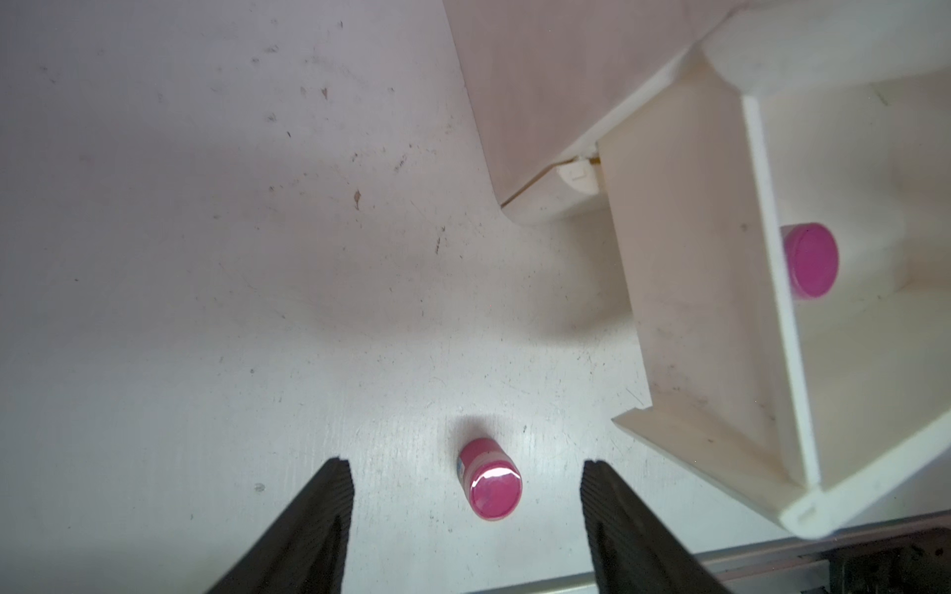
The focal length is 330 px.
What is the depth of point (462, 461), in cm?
21.1
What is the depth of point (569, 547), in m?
0.239
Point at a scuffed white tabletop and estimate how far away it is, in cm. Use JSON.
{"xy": [206, 257], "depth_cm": 18.4}
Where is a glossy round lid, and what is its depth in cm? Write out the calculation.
Pixel: (492, 485)
Opposite edges: (493, 461), (497, 519)
Size in the image = √((497 - 493)² + (519 - 461)²) = 58 px
Actual size ≈ 3.2 cm
Distance from the camera = focal length · actual size / size in the image = 330 · 3.2 / 58 = 18.2 cm
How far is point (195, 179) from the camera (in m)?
0.183
